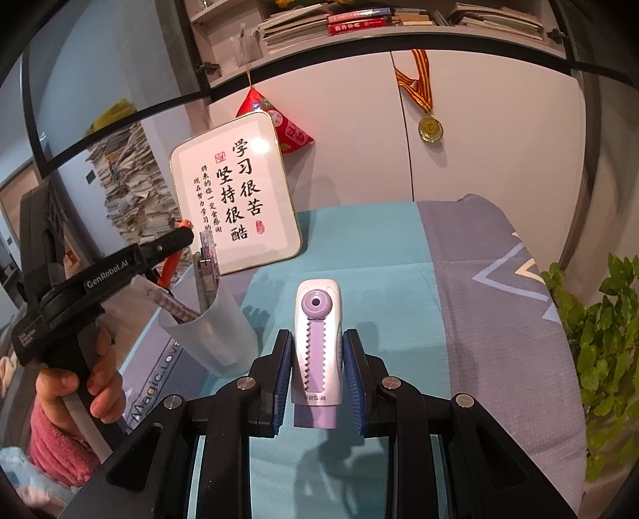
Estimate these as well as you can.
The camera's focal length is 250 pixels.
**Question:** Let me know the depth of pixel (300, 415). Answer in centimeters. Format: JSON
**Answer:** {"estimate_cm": 10}

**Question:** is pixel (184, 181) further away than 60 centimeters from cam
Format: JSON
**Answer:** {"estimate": false}

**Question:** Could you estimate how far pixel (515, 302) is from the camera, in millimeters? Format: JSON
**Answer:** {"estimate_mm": 210}

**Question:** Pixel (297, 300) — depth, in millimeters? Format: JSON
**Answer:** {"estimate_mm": 126}

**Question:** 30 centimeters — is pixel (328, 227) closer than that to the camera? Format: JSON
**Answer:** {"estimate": false}

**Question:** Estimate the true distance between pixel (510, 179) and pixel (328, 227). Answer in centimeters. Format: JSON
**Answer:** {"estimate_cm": 50}

